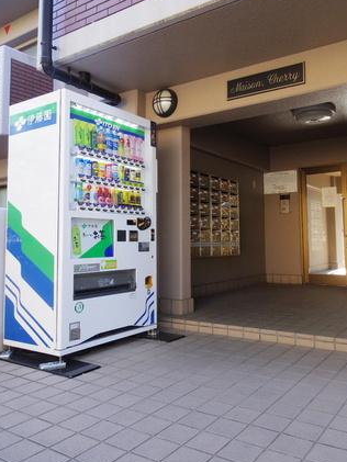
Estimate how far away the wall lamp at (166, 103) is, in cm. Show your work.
Endpoints: (164, 88), (164, 118)
True size: about 29.7 cm
Apparent size = 118 - 88 = 30 px
Focal length: about 380 px
Distance = focal length * true size / apparent size = 380 * 29.7 / 30 = 376.2 cm
